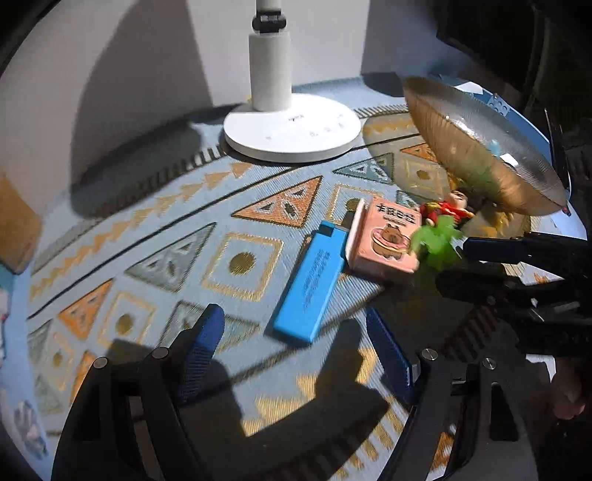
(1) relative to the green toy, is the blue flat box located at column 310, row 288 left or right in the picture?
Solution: left
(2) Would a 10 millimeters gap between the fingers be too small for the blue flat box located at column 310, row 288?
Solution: Yes.
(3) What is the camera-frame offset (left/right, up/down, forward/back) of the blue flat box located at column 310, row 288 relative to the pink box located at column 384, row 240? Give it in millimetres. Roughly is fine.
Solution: 48 left / 28 down / 8 back
